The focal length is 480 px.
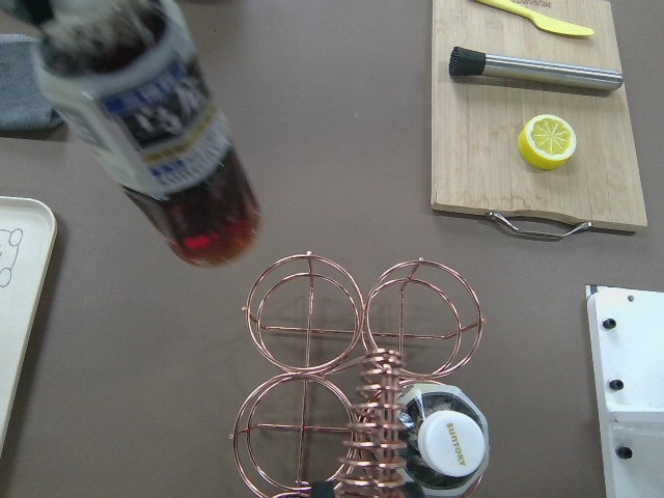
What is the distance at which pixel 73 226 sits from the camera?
484 millimetres

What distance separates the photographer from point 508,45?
597mm

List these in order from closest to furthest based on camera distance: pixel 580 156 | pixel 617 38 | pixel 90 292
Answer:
pixel 90 292
pixel 580 156
pixel 617 38

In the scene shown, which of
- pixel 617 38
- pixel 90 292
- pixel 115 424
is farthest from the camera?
pixel 617 38

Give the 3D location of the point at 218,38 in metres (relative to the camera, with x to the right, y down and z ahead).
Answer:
(-0.136, -0.255, 0.577)

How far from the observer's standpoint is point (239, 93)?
553mm

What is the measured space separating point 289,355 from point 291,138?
9.41 inches

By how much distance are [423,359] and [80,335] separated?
32.5 cm

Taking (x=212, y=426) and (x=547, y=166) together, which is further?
(x=547, y=166)

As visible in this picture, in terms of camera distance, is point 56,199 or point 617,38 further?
point 617,38

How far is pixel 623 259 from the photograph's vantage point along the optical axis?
523mm

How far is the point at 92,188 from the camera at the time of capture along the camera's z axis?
19.66 inches

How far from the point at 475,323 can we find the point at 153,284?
0.321 metres

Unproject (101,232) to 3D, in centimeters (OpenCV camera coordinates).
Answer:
(-23.2, -1.9, 48.4)

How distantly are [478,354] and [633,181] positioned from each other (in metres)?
0.277

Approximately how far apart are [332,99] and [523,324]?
32.5 centimetres

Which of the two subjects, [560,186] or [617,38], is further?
[617,38]

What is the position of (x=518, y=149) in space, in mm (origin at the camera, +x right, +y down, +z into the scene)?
(209, -115, 544)

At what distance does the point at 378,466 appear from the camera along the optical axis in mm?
298

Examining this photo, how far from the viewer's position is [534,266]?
1.679 ft

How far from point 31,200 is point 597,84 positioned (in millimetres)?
638

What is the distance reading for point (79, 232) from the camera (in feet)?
1.582

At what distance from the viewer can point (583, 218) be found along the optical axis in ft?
1.716
